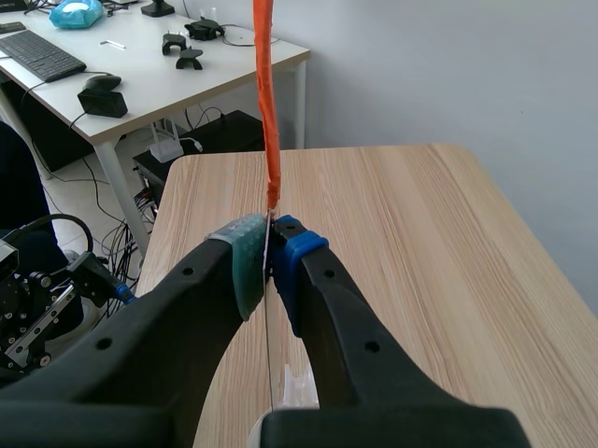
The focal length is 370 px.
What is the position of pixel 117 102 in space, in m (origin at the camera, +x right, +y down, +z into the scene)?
(-0.515, -0.330, 0.995)

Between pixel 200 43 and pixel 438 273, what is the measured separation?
1370mm

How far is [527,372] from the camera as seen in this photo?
41.5cm

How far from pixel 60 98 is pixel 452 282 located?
1.23 meters

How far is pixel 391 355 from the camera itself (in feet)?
0.21

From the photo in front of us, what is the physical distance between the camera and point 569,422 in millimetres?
377

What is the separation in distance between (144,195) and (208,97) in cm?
69.5

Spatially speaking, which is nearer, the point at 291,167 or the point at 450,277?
the point at 450,277

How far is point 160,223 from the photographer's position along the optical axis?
60.3 cm

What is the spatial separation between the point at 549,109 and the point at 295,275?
973 millimetres

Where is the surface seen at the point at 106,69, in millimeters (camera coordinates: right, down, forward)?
(-696, -538, 1271)

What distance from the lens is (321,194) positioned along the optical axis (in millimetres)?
645

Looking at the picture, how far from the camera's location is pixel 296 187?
0.66 meters

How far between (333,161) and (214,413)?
488mm

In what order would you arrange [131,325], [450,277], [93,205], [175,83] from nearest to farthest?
[131,325]
[450,277]
[175,83]
[93,205]

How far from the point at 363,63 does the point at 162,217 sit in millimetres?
899

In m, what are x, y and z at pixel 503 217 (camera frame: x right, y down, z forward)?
(0.328, -0.009, 0.601)

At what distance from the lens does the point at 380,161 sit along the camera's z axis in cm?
71.7

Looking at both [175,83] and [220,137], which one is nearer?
[175,83]

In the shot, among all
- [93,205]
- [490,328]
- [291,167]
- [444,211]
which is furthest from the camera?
[93,205]

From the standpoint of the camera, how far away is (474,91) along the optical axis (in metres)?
0.96

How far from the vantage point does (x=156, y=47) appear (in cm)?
143.0

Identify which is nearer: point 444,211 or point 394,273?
point 394,273
